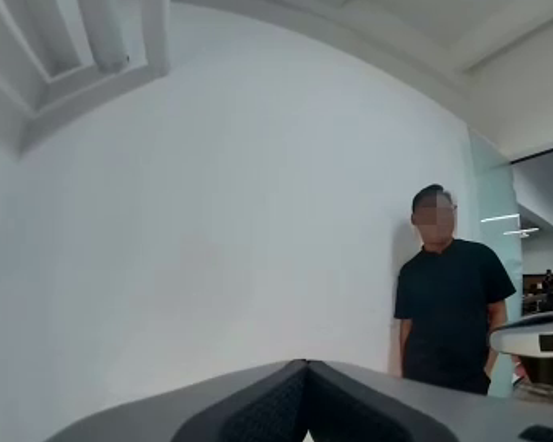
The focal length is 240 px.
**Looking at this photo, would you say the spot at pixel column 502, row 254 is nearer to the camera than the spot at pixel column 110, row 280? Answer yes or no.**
no

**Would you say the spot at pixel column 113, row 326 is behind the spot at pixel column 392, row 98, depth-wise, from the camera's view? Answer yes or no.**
no

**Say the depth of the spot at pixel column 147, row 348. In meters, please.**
0.734 m

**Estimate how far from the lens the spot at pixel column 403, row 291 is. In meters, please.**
1.020 m

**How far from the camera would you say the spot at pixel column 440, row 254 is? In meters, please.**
0.923 m

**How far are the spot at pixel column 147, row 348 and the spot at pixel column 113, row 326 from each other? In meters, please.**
0.139 m

